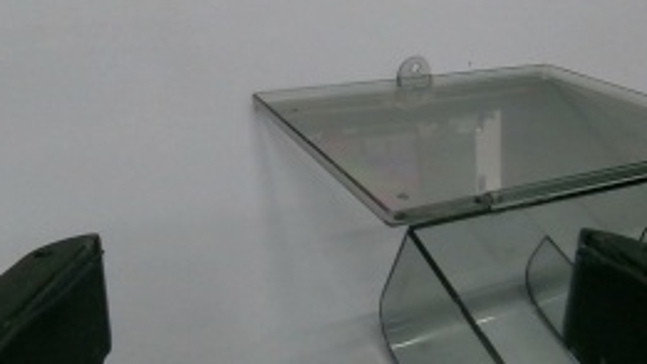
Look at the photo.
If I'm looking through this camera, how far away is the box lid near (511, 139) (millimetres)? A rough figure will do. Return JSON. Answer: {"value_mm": 273}
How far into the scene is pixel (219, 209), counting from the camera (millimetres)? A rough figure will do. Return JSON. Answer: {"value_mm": 203}
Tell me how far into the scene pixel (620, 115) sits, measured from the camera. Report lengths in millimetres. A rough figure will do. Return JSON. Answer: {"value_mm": 309}
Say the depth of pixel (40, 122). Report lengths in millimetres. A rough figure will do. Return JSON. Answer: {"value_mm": 220}
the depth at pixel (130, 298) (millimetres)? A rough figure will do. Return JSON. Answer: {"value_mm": 167}
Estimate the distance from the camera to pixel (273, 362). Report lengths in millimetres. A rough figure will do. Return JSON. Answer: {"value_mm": 160}
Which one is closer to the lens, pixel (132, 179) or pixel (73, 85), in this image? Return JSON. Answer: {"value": "pixel (132, 179)"}
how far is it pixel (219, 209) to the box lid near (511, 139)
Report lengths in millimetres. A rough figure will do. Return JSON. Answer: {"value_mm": 152}
